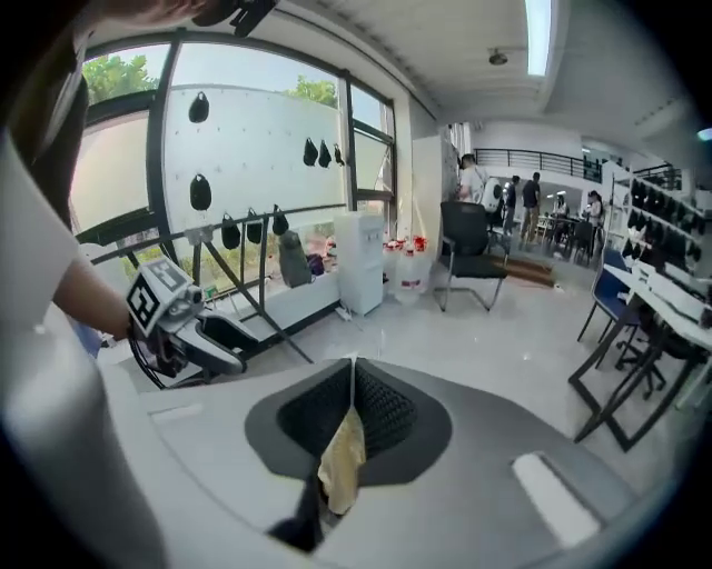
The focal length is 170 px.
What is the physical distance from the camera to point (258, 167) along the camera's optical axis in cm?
106.3

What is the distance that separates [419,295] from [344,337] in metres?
0.949

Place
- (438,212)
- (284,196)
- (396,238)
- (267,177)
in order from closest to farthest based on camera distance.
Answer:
(267,177)
(284,196)
(438,212)
(396,238)

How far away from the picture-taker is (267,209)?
4.015 ft

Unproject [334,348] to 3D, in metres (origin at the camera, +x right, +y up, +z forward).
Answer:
(-0.153, -0.498, 1.132)

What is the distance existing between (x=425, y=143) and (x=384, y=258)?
1639 mm

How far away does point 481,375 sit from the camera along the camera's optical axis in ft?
2.620

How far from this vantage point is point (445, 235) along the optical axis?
1447mm

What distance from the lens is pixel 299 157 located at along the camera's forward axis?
4.169ft

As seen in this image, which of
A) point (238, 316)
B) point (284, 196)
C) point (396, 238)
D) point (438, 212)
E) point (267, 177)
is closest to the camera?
point (238, 316)

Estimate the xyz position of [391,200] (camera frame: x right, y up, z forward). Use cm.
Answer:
(51.9, 114.5, 234.2)

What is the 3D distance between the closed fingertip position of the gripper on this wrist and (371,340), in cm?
115.5

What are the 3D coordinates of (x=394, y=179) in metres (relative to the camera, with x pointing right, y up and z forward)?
(0.554, 1.422, 2.202)

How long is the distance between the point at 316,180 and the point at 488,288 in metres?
2.275

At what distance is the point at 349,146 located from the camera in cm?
151.4

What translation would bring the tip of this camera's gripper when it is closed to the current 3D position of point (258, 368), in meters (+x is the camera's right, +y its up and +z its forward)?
(-0.643, -0.554, 0.850)

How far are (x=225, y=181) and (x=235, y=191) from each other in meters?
0.105

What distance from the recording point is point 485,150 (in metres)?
4.779

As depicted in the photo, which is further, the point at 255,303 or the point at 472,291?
the point at 472,291

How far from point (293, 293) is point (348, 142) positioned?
1612mm

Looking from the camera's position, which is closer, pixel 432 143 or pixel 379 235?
pixel 379 235

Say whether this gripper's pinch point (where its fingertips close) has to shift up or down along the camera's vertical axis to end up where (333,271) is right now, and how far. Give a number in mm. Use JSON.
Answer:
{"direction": "up", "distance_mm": 107}

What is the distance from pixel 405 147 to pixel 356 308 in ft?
7.306

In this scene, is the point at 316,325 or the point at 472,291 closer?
the point at 316,325

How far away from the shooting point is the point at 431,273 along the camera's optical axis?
2192 mm

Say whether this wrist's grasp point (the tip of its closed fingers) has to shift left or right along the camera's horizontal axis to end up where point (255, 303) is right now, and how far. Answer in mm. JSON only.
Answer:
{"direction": "left", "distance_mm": 362}

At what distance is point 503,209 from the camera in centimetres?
329.3
